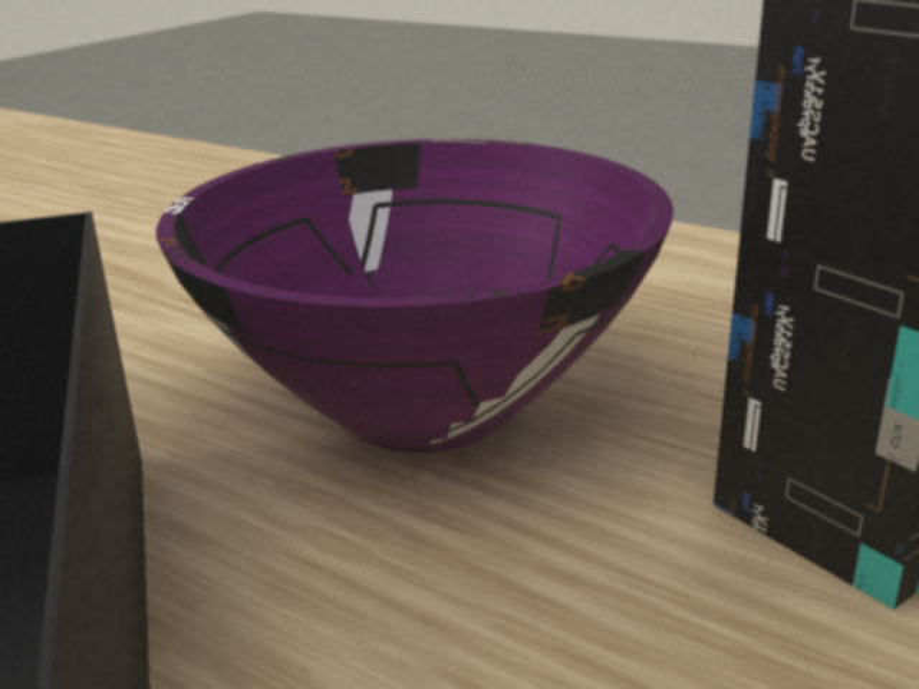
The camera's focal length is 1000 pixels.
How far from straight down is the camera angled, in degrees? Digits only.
64

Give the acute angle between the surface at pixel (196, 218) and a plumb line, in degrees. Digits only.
18

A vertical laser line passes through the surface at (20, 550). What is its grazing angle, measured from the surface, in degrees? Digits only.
90

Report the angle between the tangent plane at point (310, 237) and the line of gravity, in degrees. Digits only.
32

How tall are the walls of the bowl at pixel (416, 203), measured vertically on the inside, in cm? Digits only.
6.8

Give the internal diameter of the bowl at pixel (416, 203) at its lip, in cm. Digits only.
14.1

